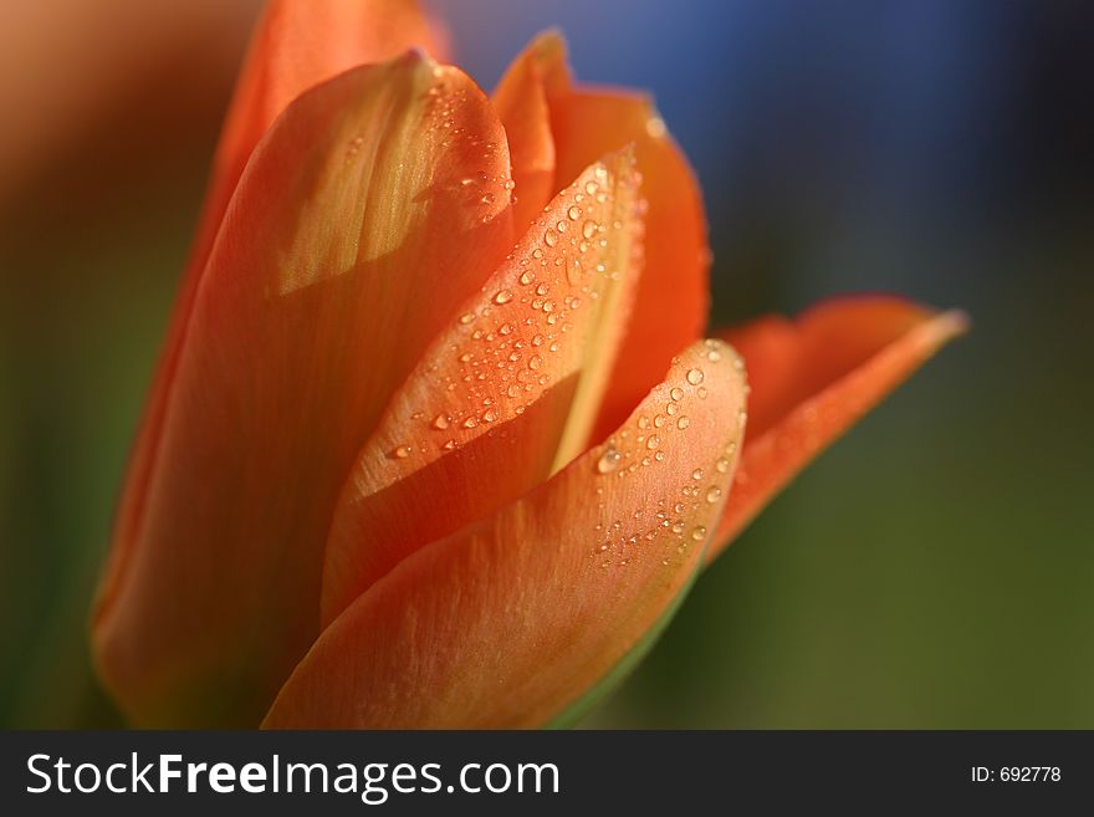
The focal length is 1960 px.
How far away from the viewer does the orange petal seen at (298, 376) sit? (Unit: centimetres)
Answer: It's roughly 14 cm from the lens.
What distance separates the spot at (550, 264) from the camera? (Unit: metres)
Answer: Estimated at 0.13 m.
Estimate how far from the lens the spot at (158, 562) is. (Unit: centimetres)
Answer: The depth is 15 cm.
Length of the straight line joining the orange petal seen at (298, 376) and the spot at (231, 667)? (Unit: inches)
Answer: That's roughly 1 in.
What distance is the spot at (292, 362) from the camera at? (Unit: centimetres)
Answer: Estimated at 14 cm.
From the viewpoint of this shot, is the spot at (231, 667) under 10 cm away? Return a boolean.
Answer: false
